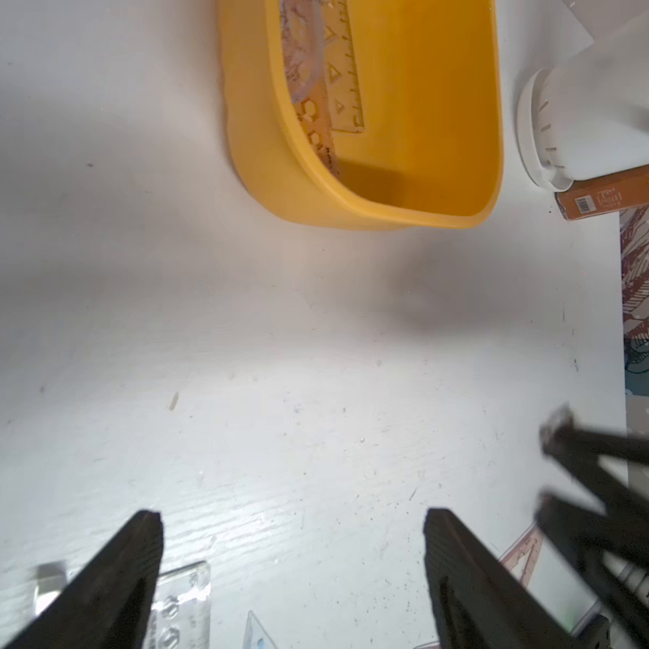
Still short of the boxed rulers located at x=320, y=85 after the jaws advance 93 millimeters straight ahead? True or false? True.
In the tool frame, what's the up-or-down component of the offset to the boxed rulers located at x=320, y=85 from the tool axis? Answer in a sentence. Go 106 millimeters up.
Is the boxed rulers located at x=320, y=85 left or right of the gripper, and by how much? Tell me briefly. About 16 millimeters right, I think.
